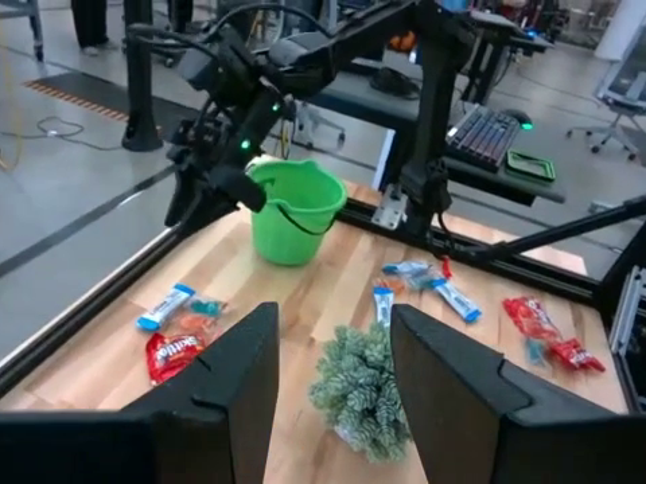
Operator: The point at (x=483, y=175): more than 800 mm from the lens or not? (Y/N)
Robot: Y
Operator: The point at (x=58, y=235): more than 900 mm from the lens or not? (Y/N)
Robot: Y
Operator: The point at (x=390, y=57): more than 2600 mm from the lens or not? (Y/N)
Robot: N
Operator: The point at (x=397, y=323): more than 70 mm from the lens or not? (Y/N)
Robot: Y
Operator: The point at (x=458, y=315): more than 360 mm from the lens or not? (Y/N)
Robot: Y
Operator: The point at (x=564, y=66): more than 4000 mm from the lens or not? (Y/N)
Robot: Y
